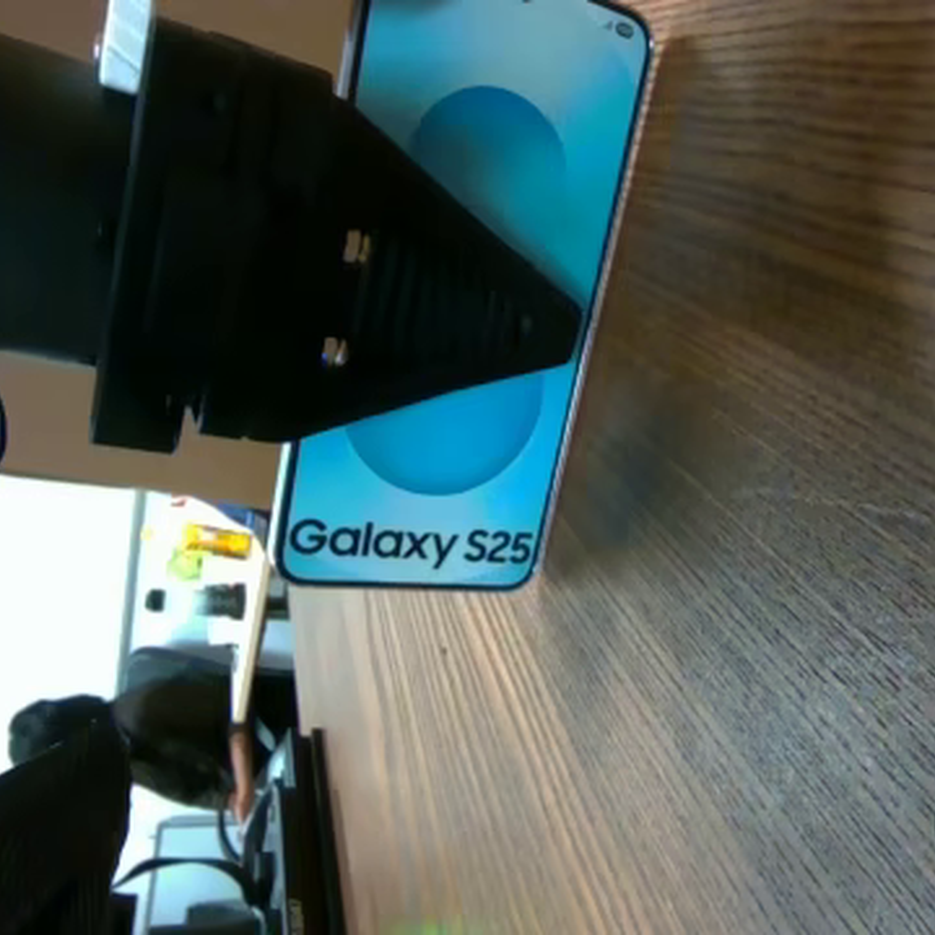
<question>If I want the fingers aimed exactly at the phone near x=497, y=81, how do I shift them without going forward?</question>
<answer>0.9 centimetres left, then 7.1 centimetres up</answer>
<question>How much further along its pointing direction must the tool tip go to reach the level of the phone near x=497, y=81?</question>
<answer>12.7 centimetres</answer>
